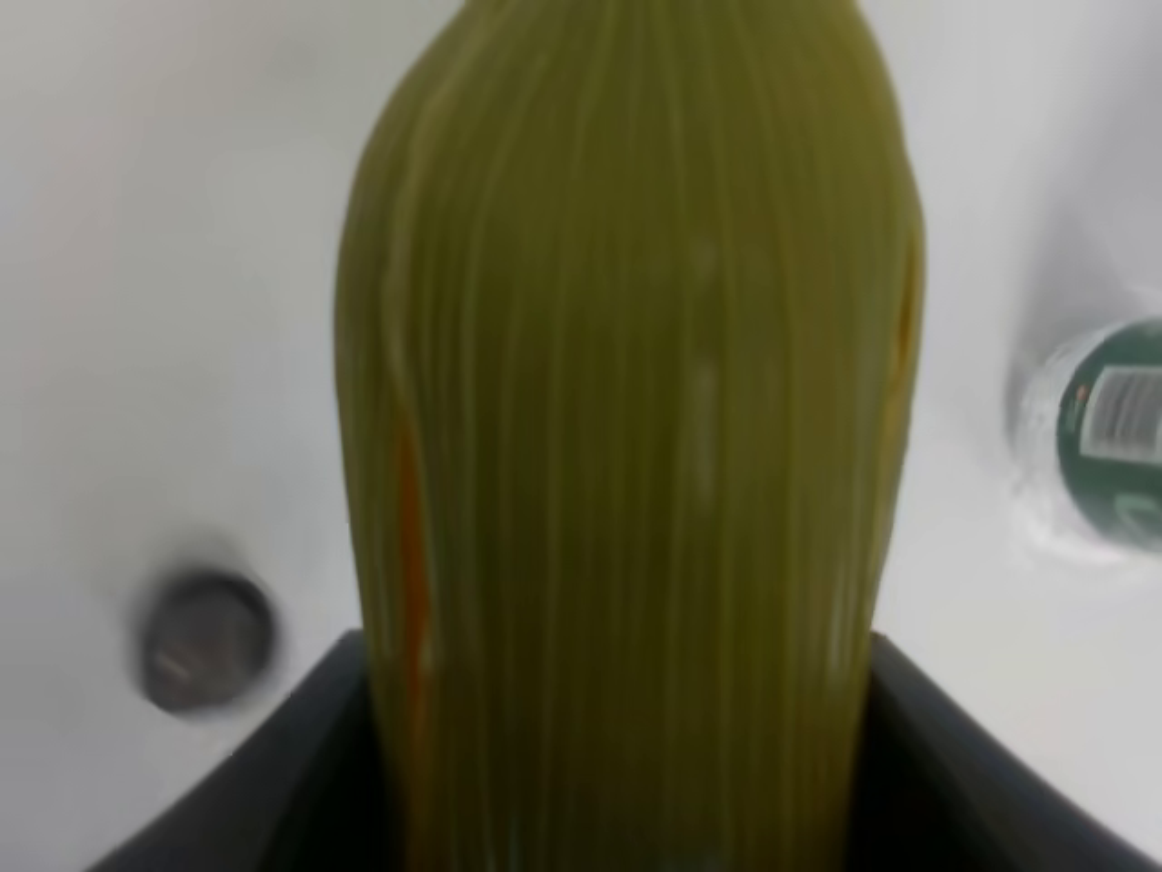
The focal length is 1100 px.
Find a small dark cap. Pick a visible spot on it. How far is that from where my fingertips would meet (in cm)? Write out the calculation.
Where the fingertips would meet: pixel (607, 712), depth ≈ 12.0 cm
Small dark cap: pixel (204, 636), depth ≈ 27.1 cm
Ahead = object depth - fingertip depth = 27.1 - 12.0 = 15.1 cm
Right of the fingertips ≈ -9.5 cm
Down from the fingertips ≈ 1.9 cm
Total distance = √(ahead² + right² + down²) = √(15.1² + (-9.5)² + 1.9²) = 17.9 cm
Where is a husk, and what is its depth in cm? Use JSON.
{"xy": [634, 398], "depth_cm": 8.3}
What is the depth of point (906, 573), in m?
0.301
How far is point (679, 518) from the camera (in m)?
0.085
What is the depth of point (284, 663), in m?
0.275
